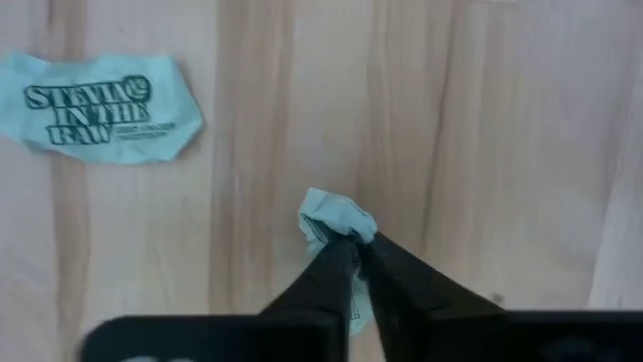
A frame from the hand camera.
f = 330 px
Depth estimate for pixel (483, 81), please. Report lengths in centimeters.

10.0

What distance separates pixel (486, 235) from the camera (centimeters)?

10.8

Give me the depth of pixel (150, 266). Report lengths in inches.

3.9

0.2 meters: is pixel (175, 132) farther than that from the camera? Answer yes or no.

no

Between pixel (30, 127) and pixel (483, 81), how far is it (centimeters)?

13.1

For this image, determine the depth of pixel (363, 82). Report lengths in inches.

3.8

